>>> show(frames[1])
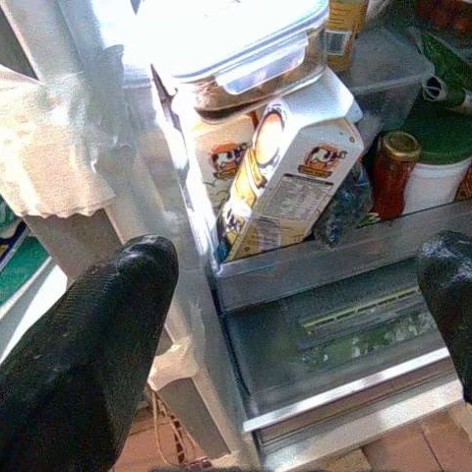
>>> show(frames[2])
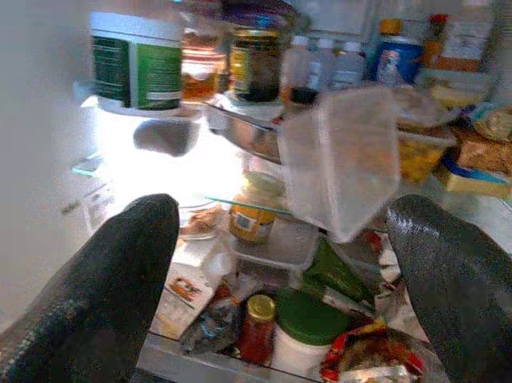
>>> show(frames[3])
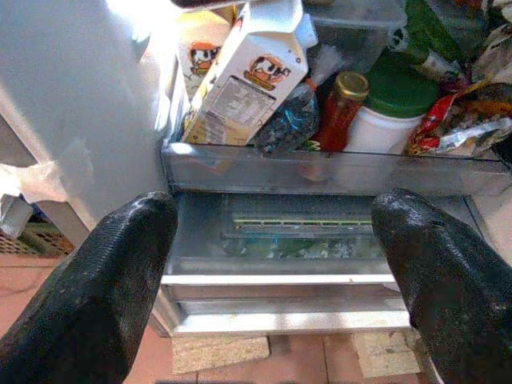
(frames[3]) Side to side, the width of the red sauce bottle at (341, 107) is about 4 centimeters.
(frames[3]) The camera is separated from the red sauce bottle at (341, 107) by 35 centimeters.
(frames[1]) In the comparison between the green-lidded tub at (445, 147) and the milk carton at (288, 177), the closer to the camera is the milk carton.
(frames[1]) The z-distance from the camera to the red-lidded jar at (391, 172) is 40 centimeters.
